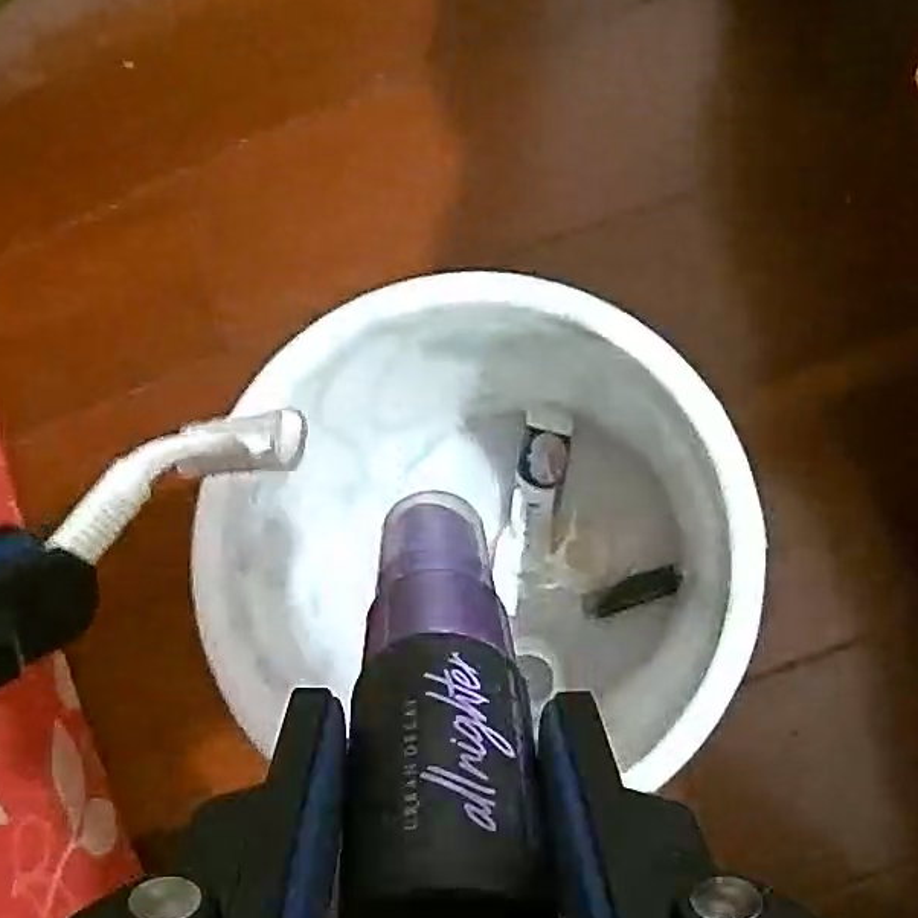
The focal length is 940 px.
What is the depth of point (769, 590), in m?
0.435
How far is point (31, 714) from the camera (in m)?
0.457
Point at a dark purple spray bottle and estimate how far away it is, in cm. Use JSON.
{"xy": [442, 869], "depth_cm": 9.2}
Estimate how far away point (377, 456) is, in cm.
41.5
